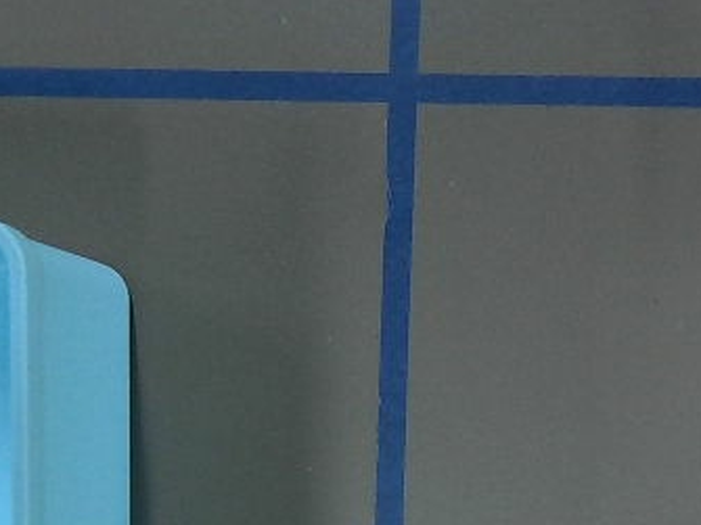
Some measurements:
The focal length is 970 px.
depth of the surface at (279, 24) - 35.4 cm.
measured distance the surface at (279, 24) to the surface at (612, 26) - 11.8 cm.
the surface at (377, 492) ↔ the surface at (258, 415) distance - 5.1 cm.
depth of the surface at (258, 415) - 34.9 cm.
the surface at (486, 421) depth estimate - 34.1 cm.
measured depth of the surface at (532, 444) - 33.8 cm.
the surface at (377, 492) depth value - 34.3 cm.
